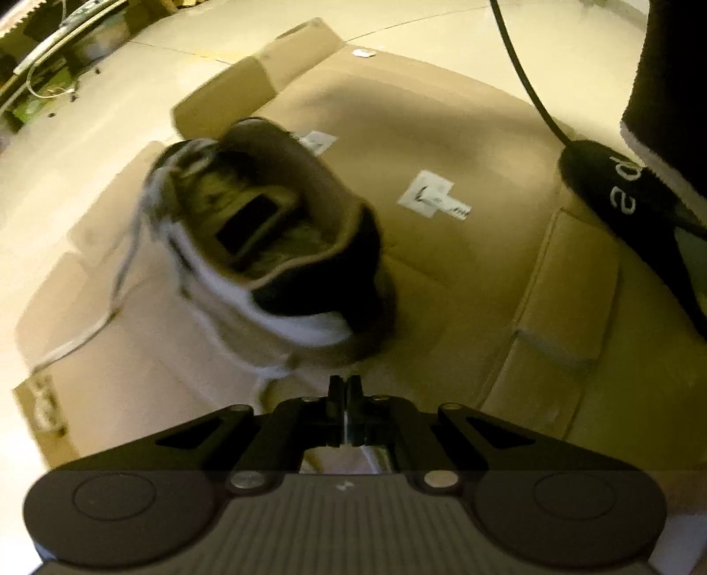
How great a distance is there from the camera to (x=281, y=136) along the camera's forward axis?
6.80 inches

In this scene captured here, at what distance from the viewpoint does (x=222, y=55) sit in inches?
17.30

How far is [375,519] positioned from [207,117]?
14.26 inches

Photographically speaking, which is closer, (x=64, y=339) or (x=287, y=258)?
(x=287, y=258)

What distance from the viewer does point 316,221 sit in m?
0.202

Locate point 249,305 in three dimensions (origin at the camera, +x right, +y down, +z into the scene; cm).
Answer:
(-4.6, 0.0, 15.6)

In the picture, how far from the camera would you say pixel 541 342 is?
19.4 cm

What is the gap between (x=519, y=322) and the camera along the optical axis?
0.666 feet

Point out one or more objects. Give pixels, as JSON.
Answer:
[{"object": "black cable", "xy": [523, 77]}, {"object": "black shoe", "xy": [619, 195]}, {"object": "white lace", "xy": [119, 274]}, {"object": "dark trouser leg", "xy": [663, 67]}]

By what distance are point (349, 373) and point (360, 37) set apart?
0.518m

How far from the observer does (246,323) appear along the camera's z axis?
226 mm

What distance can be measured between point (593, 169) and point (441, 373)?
237 mm

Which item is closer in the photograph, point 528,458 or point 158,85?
point 528,458

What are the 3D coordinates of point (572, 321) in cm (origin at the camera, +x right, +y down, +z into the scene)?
(16.5, 1.2, 19.6)

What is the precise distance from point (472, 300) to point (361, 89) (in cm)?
28.0

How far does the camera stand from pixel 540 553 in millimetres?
33

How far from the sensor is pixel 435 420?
0.091 m

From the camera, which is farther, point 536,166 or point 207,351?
point 536,166
